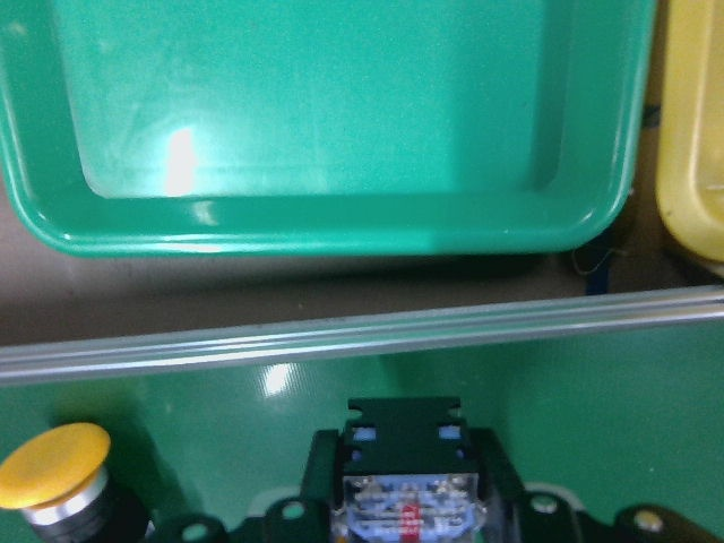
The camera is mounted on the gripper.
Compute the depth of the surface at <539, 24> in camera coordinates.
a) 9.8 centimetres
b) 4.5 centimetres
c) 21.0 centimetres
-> c)
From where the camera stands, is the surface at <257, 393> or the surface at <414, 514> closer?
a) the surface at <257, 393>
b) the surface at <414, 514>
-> b)
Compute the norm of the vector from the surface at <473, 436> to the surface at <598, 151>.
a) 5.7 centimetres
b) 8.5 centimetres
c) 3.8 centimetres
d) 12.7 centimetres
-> d)
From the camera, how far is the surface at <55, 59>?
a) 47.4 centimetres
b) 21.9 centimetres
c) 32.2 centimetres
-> b)
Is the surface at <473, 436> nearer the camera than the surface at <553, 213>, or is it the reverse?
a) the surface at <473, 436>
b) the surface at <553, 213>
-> a)
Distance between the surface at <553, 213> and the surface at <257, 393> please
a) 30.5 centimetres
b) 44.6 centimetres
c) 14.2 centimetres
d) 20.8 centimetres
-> c)
